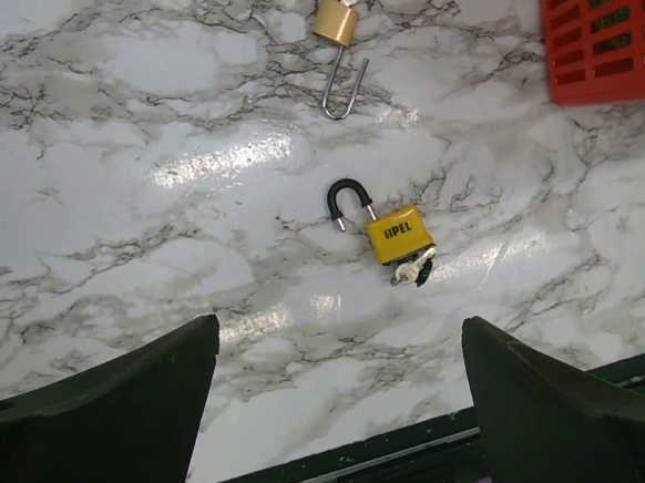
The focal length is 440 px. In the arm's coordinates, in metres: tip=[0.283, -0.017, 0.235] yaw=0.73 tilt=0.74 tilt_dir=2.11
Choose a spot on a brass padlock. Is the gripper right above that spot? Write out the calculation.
Brass padlock: at (402, 243)
Where the gripper would land: (304, 253)
Offset right in the image ≈ 0.077 m
Offset up in the image ≈ 0.011 m
Image right, in the arm's axes = (cos(yaw), sin(yaw)) = (cos(0.73), sin(0.73)) = (0.745, 0.667)
Image up, in the arm's axes = (-sin(yaw), cos(yaw)) = (-0.667, 0.745)
Move = offset right × image right + offset up × image up = 0.077 × (0.745, 0.667) + 0.011 × (-0.667, 0.745) = (0.050, 0.060) m
Target = tip + move = (0.283, -0.017) + (0.050, 0.060) = (0.333, 0.043) m
Distance to move = √(0.050² + 0.060²) = 0.078 m
Lined up (within 0.02 m)? 0.078 ≥ 0.02, so no
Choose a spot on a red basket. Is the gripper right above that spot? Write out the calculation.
Red basket: at (614, 50)
Where the gripper would land: (304, 253)
Offset right in the image ≈ 0.200 m
Offset up in the image ≈ 0.142 m
Image right, in the arm's axes = (cos(yaw), sin(yaw)) = (cos(0.73), sin(0.73)) = (0.745, 0.667)
Image up, in the arm's axes = (-sin(yaw), cos(yaw)) = (-0.667, 0.745)
Move = offset right × image right + offset up × image up = 0.200 × (0.745, 0.667) + 0.142 × (-0.667, 0.745) = (0.054, 0.239) m
Target = tip + move = (0.283, -0.017) + (0.054, 0.239) = (0.337, 0.222) m
Distance to move = √(0.054² + 0.239²) = 0.245 m
Lined up (within 0.02 m)? 0.245 ≥ 0.02, so no
